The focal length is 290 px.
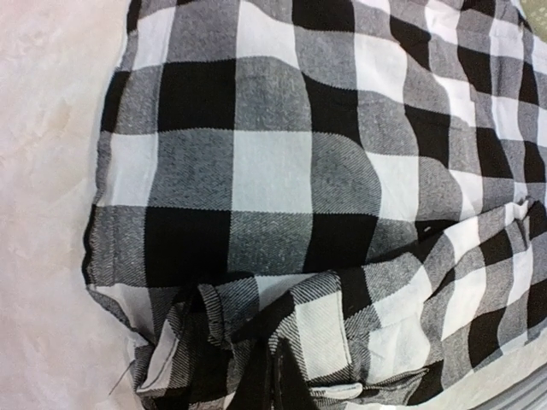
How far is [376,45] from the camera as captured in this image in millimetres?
164

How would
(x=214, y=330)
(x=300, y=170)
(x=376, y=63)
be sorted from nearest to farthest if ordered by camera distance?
(x=214, y=330) → (x=300, y=170) → (x=376, y=63)

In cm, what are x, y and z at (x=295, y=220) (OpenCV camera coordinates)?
(1.1, 1.0, 13.6)

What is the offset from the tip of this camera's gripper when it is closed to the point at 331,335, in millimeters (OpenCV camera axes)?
(24, 2, 15)

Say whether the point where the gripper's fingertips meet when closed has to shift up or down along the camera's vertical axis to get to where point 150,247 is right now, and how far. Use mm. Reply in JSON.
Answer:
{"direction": "up", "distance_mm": 31}

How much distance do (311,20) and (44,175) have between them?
186mm

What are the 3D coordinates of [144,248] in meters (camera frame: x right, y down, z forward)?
(-0.060, 0.022, 0.126)

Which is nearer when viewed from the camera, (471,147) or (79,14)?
(79,14)

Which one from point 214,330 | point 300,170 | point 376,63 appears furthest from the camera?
point 376,63

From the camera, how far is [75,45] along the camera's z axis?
0.139 meters

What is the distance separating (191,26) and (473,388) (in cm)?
35.6

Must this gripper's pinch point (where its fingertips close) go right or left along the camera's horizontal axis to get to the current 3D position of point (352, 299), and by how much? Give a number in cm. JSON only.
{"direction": "right", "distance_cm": 3.5}

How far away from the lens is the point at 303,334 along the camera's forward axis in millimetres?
103

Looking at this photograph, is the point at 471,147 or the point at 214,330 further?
the point at 471,147

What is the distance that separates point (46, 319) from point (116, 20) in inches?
7.55

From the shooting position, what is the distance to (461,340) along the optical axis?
147mm

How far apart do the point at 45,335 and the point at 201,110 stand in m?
0.162

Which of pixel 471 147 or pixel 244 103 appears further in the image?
pixel 471 147

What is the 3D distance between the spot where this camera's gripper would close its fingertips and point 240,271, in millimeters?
49

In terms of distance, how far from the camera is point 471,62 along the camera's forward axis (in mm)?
189

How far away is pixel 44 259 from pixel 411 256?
0.206 metres

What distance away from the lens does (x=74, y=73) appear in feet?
0.455

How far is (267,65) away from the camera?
139mm

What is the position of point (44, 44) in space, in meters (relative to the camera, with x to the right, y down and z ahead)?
(-0.153, -0.105, 0.134)

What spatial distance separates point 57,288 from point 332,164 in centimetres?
16.8

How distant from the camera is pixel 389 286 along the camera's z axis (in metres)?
0.128

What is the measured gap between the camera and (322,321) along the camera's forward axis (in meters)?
0.108
